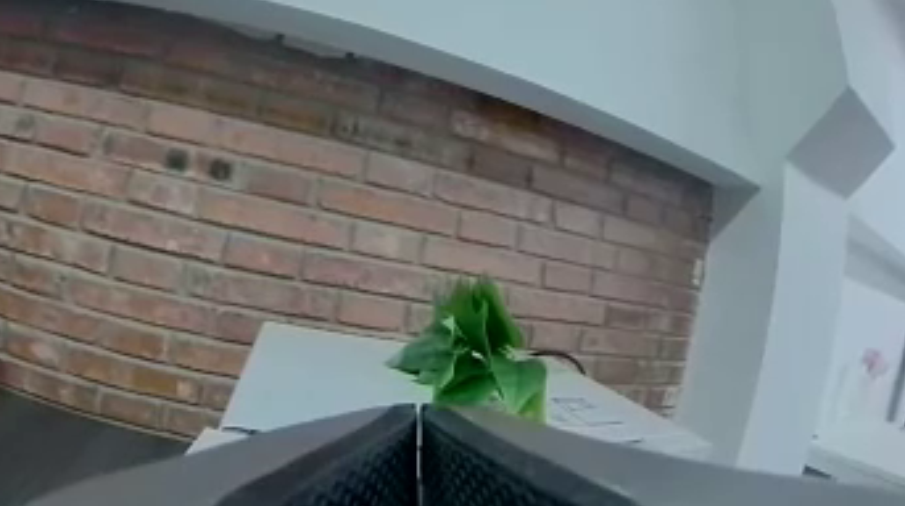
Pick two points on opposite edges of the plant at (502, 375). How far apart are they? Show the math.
True size ≈ 12.8 cm
Endpoints: (434, 319), (542, 408)
Apparent size = sqrt((542 - 434)^2 + (408 - 319)^2) = 140 px
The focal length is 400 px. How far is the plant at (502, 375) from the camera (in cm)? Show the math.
Depth = focal length * true size / apparent size = 400 * 12.8 / 140 = 36.6 cm
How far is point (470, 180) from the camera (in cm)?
69.5
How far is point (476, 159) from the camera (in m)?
0.70
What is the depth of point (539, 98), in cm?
61.9
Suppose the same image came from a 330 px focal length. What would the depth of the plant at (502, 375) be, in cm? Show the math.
Depth = focal length * true size / apparent size = 330 * 12.8 / 140 = 30.2 cm
